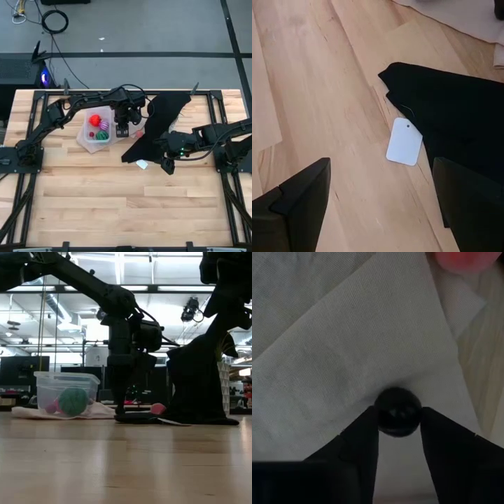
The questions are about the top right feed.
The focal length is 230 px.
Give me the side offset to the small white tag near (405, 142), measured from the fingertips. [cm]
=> right 3.6
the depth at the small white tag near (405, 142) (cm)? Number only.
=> 26.3
